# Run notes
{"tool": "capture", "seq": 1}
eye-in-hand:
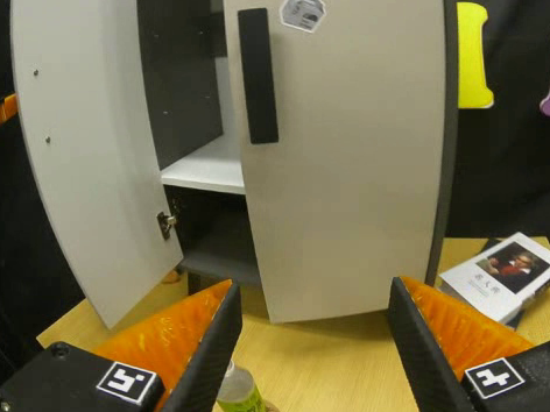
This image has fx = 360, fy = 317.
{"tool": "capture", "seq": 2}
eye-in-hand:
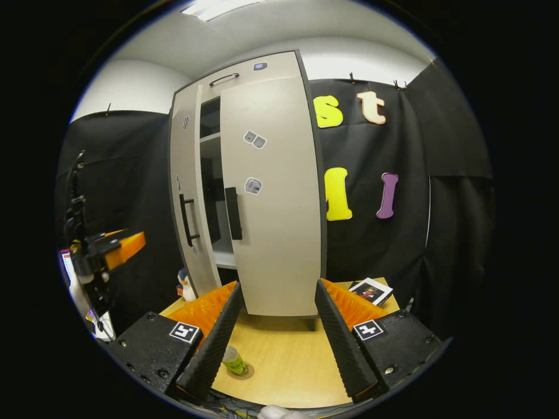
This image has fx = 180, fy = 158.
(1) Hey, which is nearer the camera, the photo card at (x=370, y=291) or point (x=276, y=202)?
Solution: Point (x=276, y=202).
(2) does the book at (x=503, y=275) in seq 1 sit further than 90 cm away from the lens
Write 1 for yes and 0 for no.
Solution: 0
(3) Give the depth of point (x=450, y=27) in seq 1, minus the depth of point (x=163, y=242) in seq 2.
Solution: -57.8 cm.
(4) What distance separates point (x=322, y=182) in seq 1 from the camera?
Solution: 45.4 cm.
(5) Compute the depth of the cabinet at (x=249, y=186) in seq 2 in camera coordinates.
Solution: 43.1 cm.
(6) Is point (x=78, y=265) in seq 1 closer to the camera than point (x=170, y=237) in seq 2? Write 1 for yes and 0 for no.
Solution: 1
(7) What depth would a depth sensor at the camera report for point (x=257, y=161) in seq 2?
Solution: 42.1 cm.
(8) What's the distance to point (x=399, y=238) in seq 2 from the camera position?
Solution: 87.4 cm.
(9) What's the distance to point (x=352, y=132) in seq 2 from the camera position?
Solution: 85.5 cm.
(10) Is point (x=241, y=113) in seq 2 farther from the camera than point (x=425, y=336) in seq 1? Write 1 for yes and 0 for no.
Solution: 1
